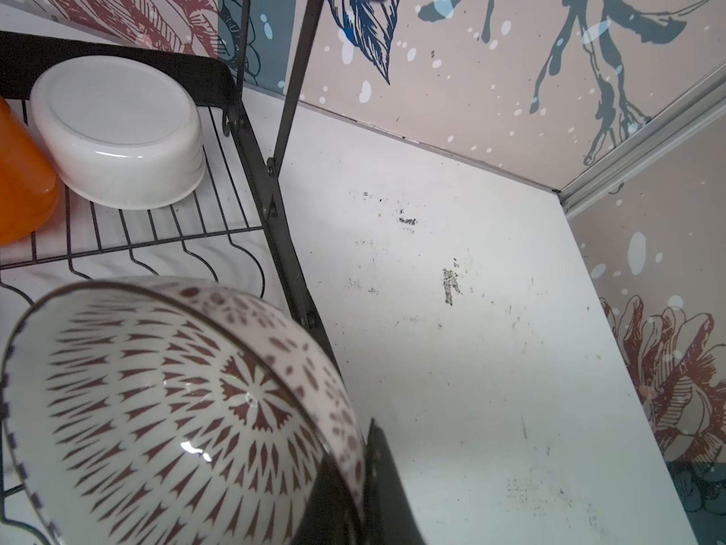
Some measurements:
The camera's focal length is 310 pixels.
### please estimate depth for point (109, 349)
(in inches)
Around 4.0 inches

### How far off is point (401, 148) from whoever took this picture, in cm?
Around 45.6 centimetres

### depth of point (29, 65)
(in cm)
Around 23.2 centimetres

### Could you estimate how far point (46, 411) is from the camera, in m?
Around 0.101 metres

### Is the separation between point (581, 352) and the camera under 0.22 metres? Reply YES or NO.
NO

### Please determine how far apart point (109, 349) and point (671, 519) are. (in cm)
Around 55.1 centimetres

